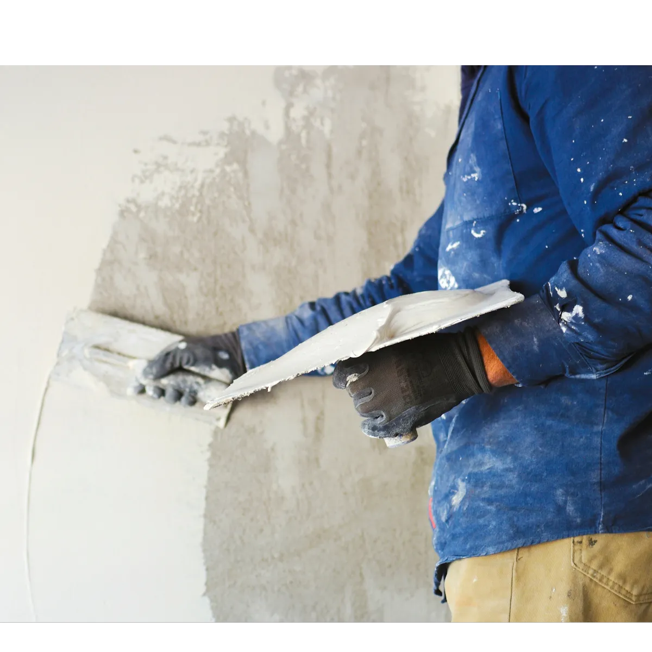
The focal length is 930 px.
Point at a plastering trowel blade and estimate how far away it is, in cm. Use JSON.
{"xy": [374, 337], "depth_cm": 93.0}
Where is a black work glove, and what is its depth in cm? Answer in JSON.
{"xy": [412, 381], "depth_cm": 100.6}
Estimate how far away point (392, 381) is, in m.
1.01
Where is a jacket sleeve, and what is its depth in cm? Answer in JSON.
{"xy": [345, 302], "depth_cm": 138.4}
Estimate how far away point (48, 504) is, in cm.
138.6
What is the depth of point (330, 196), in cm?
154.6
